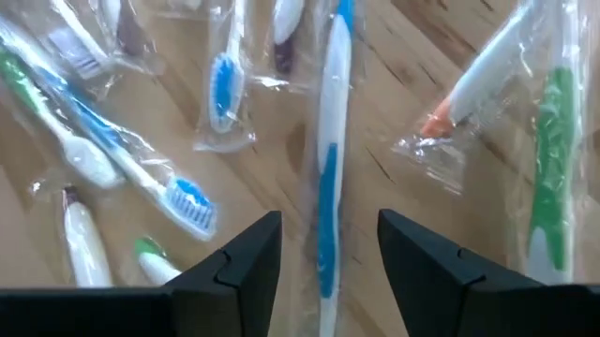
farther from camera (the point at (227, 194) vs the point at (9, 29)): The point at (9, 29).
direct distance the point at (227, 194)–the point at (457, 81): 103 millimetres.
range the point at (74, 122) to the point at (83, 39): 41 millimetres.
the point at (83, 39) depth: 148 millimetres.
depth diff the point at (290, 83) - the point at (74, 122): -23 millimetres.
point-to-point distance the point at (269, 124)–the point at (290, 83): 19 millimetres.
